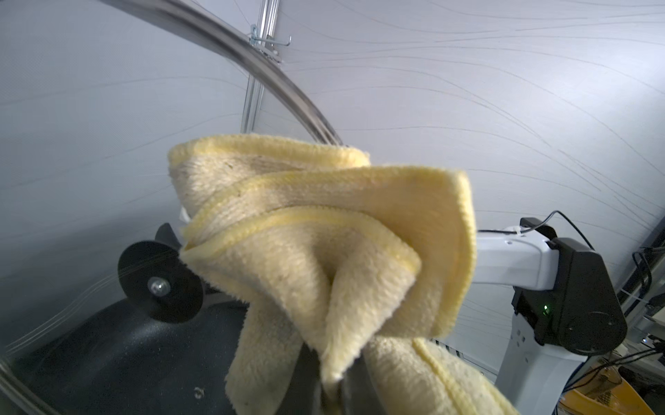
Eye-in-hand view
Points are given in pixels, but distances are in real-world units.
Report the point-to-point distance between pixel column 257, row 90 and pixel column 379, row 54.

About 34.5 cm.

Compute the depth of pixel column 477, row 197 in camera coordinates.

Its depth is about 56.5 cm.

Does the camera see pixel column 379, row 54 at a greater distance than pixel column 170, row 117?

yep

